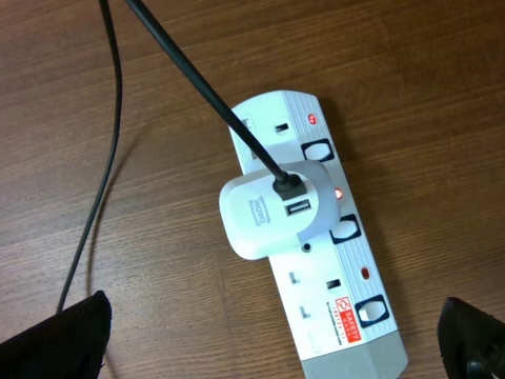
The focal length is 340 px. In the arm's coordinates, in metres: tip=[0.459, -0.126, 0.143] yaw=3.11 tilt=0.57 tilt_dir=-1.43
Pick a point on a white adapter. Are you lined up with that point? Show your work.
White adapter: pixel (271, 224)
Going straight down, the gripper lands at: (296, 269)
Offset right in the image: about -0.012 m
Offset up in the image: about 0.028 m
Image right, in the arm's axes = (cos(yaw), sin(yaw)) = (cos(3.11), sin(3.11)) = (-1.000, 0.032)
Image up, in the arm's axes = (-sin(yaw), cos(yaw)) = (-0.032, -1.000)
Move = offset right * image right + offset up * image up = -0.012 * (-1.000, 0.032) + 0.028 * (-0.032, -1.000) = (0.011, -0.028) m
New position = tip + move = (0.459, -0.126) + (0.011, -0.028) = (0.470, -0.154) m
Length of the move = sqrt(0.011^2 + (-0.028)^2) = 0.030 m
Lined up (within 0.02 m)? 0.030 >= 0.02, so no
